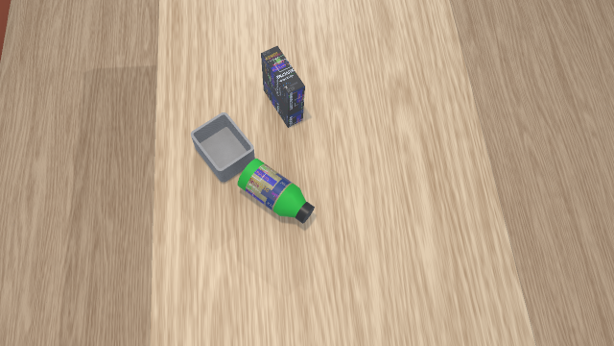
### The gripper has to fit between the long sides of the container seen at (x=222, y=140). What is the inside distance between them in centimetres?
5.7

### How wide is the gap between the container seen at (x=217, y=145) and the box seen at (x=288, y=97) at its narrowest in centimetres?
7.3

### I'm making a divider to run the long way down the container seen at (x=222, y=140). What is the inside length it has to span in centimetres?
7.3

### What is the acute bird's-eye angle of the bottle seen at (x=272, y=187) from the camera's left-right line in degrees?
36

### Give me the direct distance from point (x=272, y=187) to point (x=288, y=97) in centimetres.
13.3

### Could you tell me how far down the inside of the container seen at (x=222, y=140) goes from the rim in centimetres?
4.0

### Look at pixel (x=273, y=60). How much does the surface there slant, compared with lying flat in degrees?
1

